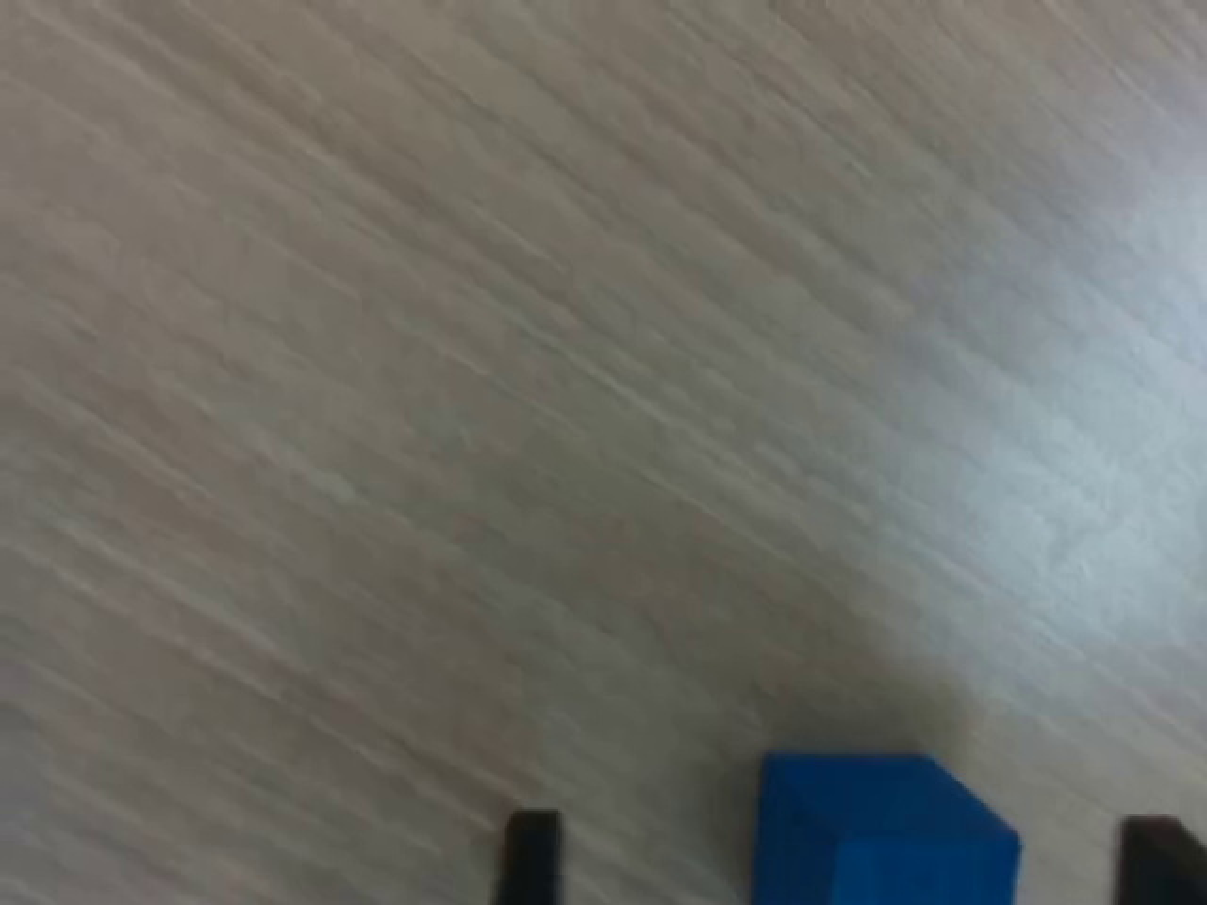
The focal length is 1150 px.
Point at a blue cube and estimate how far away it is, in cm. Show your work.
Position in the image: (857, 830)
Edge pixels: (759, 829), (1011, 829)
Size in pixels = 1011 - 759 = 252 px
True size ≈ 3.4 cm
Distance = focal length * true size / size in pixels = 1150 * 3.4 / 252 = 15.5 cm
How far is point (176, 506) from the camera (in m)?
0.143
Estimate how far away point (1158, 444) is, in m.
0.167
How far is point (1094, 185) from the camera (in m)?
0.158
